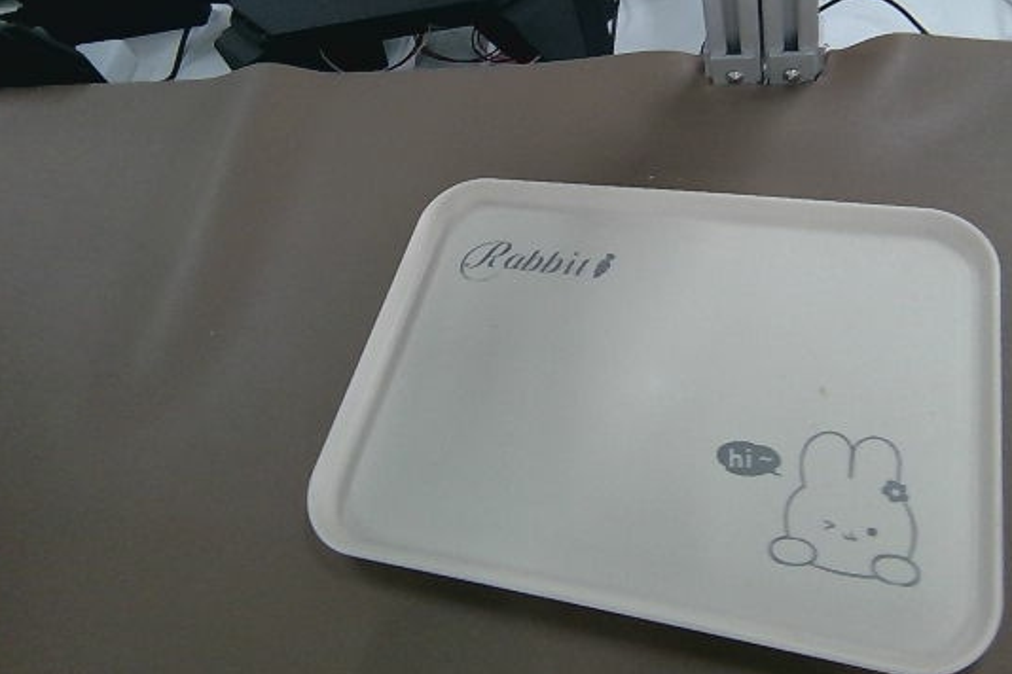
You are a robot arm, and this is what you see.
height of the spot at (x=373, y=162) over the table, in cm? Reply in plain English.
Its height is 0.0 centimeters.
